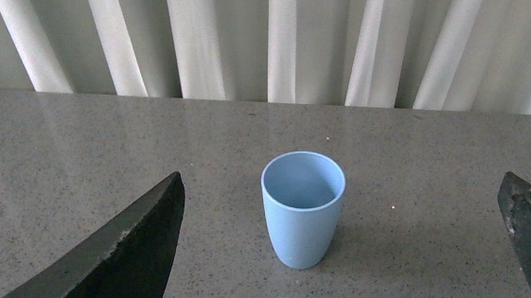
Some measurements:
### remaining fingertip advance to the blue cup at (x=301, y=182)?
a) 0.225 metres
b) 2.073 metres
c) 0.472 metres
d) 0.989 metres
a

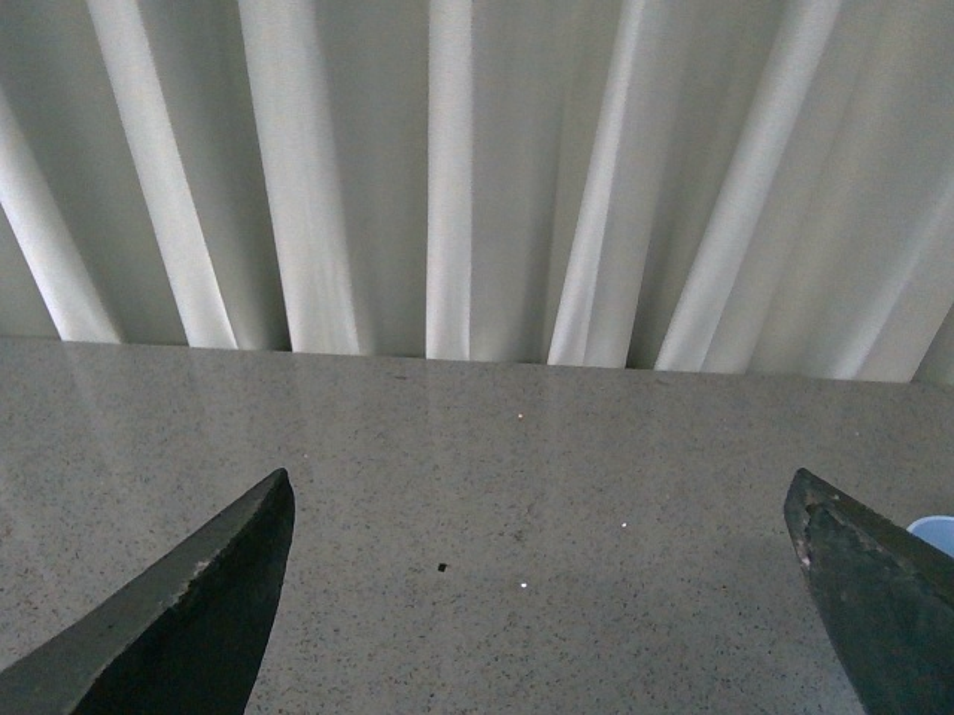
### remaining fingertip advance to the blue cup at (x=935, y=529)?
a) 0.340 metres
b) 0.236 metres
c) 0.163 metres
c

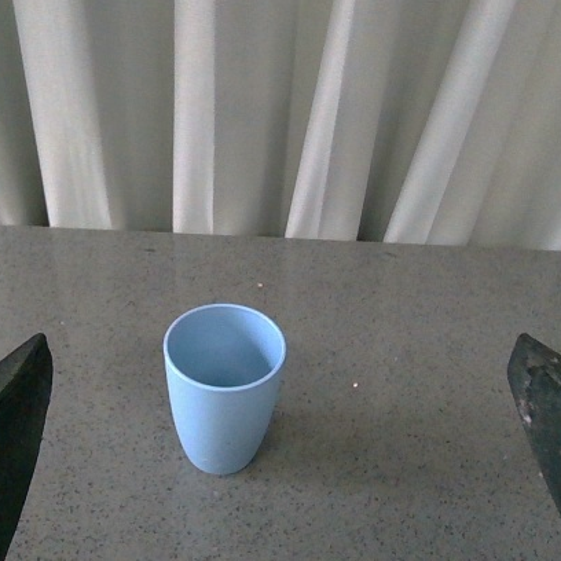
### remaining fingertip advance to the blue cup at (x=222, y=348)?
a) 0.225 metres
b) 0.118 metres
a

